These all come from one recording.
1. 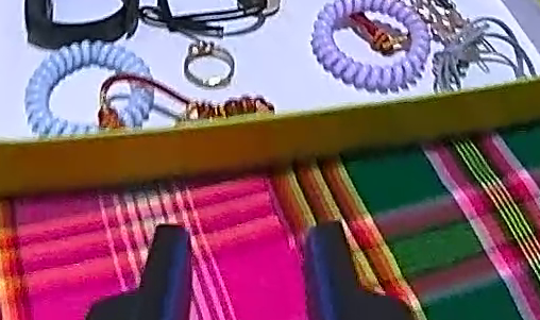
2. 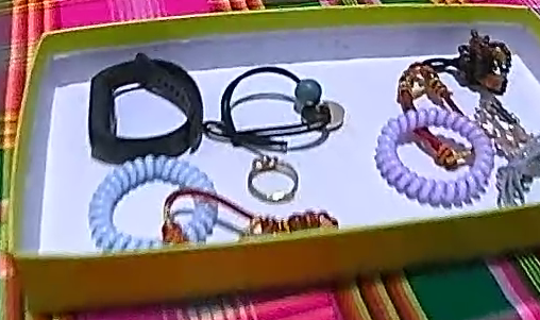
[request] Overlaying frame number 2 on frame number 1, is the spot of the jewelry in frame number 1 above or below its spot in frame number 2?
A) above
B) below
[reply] A)
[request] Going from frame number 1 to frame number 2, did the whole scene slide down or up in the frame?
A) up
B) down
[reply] B)
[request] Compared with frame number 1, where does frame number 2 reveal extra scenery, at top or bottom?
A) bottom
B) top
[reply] B)
